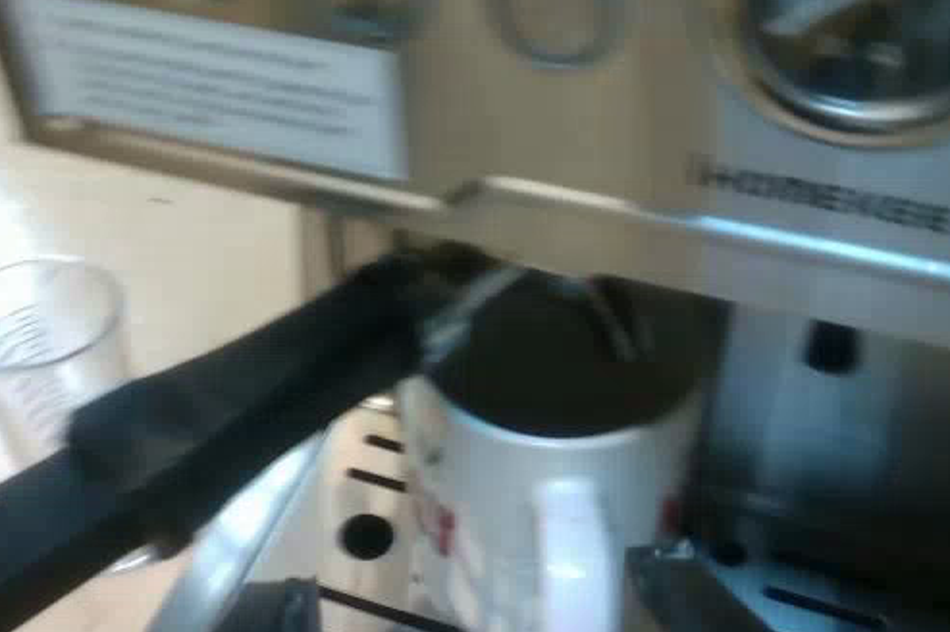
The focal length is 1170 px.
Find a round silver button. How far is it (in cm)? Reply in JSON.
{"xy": [557, 6], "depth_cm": 17.4}
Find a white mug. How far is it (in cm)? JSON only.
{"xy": [527, 517], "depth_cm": 29.5}
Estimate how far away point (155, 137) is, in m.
0.217
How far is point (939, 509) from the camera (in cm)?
36.1
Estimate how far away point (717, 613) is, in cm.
10.9
